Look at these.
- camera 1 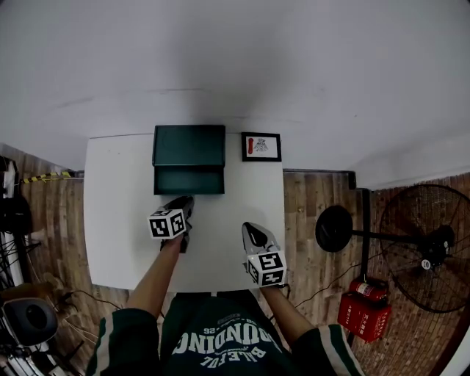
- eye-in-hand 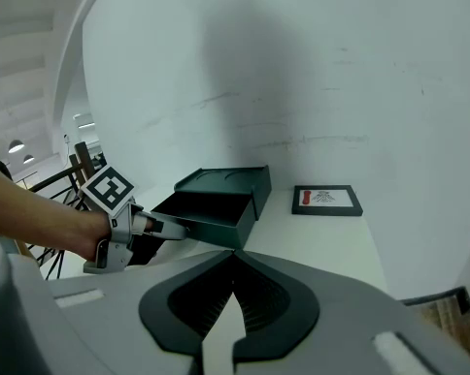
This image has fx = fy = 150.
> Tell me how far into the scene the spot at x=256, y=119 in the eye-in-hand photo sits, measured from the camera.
About 355 millimetres
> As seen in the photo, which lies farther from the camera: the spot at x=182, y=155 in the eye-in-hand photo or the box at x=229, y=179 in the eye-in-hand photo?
The spot at x=182, y=155 in the eye-in-hand photo
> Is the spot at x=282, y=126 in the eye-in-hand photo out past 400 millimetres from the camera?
No
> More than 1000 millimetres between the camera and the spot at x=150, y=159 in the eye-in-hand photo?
No
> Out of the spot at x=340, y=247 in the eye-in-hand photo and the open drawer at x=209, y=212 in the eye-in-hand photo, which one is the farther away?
The open drawer at x=209, y=212 in the eye-in-hand photo
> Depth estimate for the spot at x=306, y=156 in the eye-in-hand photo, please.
About 346 millimetres
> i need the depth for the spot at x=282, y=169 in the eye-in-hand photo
About 390 millimetres
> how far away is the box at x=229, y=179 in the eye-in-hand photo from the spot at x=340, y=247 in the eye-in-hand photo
About 290 millimetres
